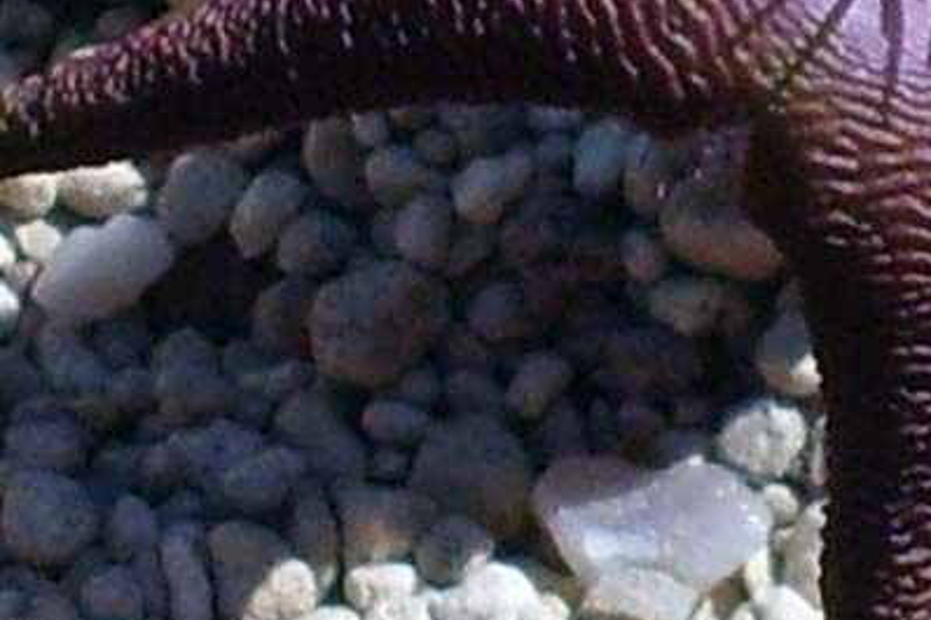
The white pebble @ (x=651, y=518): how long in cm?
Roughly 1.4cm
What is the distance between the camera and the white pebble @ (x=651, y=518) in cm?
Roughly 30.5cm
